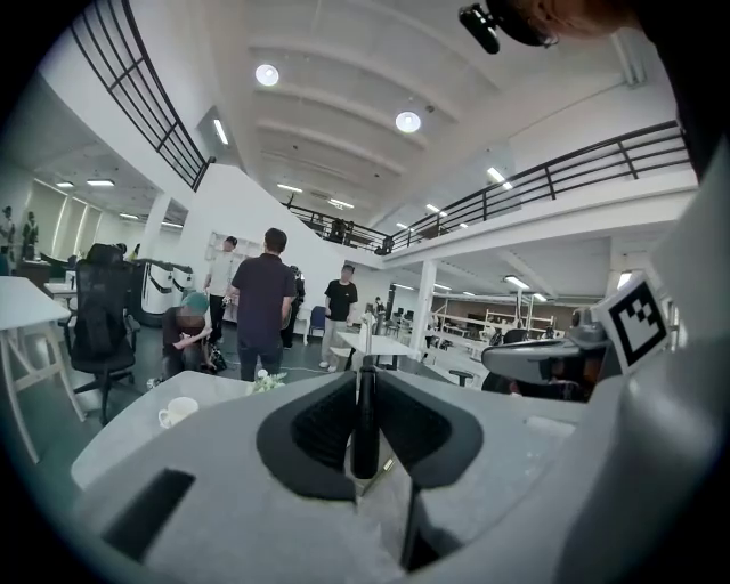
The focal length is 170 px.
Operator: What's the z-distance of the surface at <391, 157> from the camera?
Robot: 5.14 m.
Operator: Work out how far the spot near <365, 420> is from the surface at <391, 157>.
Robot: 6.91 m.
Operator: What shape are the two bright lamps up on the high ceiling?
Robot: Round
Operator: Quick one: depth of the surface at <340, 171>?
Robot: 5.98 m.
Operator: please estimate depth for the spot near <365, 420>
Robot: 0.08 m.
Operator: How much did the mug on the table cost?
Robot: Can't tell from the photo
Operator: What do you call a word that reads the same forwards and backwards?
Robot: A palindrome
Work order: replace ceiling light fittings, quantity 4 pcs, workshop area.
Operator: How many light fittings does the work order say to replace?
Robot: The work order says to replace 4 pcs.
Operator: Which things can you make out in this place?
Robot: There are several people, white tables, a black office chair, a white mug, ceiling lights and black railings.
